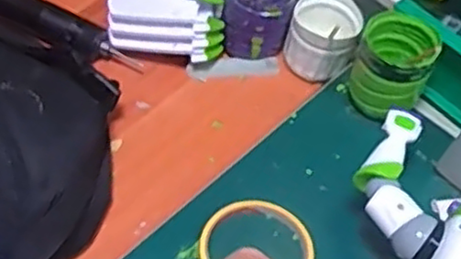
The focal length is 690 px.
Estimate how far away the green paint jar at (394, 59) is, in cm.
60.9
